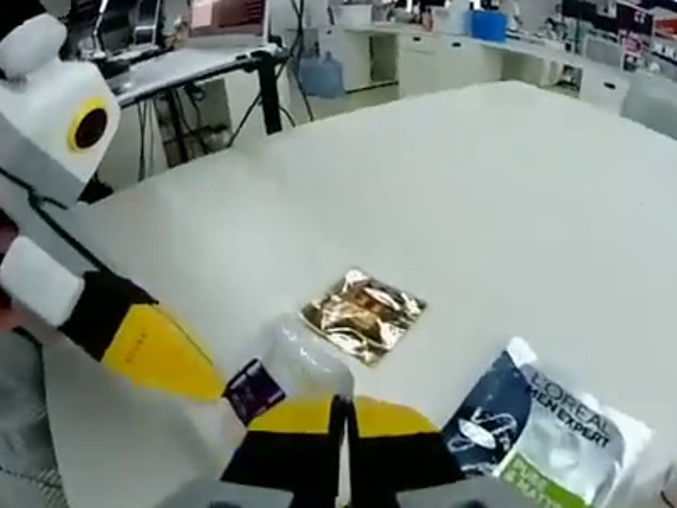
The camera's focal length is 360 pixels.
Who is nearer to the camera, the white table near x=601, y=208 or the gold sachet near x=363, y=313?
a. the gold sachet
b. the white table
a
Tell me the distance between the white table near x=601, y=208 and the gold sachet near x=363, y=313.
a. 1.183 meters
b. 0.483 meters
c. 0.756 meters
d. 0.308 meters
d
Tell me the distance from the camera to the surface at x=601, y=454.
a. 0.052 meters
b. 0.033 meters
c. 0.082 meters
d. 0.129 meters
d
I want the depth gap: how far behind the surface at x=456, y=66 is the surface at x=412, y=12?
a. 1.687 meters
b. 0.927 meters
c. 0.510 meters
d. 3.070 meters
b
